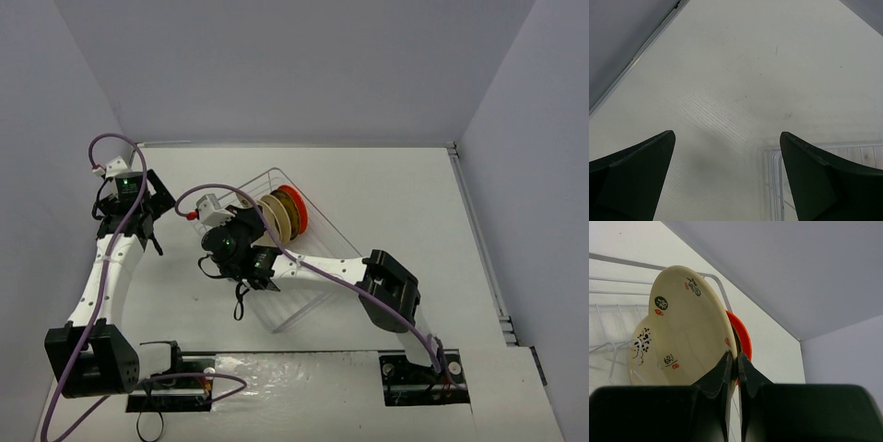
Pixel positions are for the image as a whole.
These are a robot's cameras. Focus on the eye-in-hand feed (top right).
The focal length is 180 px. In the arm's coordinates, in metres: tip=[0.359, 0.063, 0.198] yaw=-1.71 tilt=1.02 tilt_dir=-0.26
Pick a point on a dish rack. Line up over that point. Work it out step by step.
Dish rack: pixel (772, 159)
Where the gripper would land: (712, 134)
Gap right in the image ~ 0.112 m
Gap up in the image ~ -0.045 m
Image right, in the arm's axes = (cos(yaw), sin(yaw)) = (cos(-1.71), sin(-1.71)) = (-0.139, -0.990)
Image up, in the arm's axes = (-sin(yaw), cos(yaw)) = (0.990, -0.139)
Move = gap right * image right + gap up * image up = 0.112 * (-0.139, -0.990) + (-0.045) * (0.990, -0.139) = (-0.060, -0.105) m
Goal = tip + move = (0.359, 0.063) + (-0.060, -0.105) = (0.299, -0.042) m
Distance to move = sqrt((-0.060)**2 + (-0.105)**2) = 0.121 m
Lined up to begin with (within 0.02 m)? 0.121 >= 0.02, so no
